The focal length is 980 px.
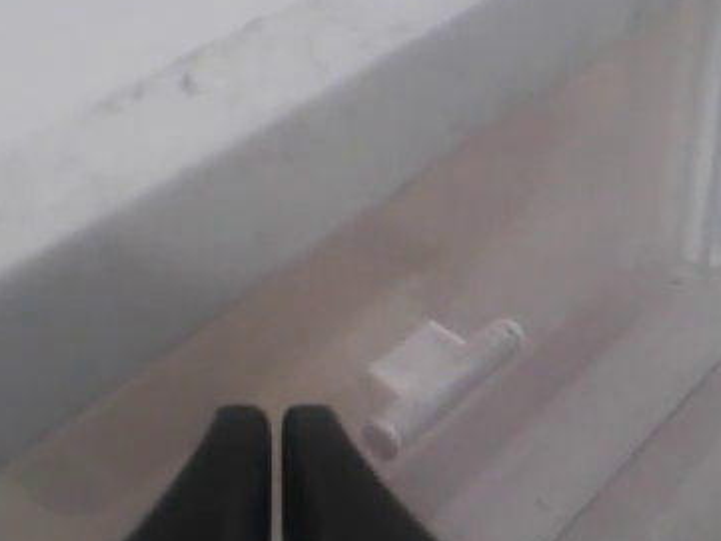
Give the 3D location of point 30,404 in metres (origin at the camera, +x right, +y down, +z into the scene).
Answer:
(-0.033, 0.013, 0.096)

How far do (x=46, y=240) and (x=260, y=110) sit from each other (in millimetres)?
32

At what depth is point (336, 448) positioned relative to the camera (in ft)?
0.372

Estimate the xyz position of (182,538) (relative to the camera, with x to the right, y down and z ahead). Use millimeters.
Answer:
(-16, 25, 90)

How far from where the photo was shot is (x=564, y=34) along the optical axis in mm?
156

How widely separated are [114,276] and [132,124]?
2.0 cm

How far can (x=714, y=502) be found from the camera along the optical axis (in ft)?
1.146

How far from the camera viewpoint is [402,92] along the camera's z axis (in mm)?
130

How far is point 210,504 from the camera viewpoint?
0.098m

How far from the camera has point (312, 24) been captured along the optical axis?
13.0cm

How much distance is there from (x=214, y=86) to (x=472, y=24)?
0.134 ft

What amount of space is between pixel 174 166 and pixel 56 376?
0.085 ft

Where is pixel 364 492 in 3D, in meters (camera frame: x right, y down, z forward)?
(0.000, 0.023, 0.103)

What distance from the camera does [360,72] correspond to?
12.4 centimetres

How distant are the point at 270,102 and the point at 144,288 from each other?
0.028 metres

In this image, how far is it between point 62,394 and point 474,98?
0.243 feet

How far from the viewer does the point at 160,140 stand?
109mm

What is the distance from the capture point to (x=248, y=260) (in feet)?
0.380
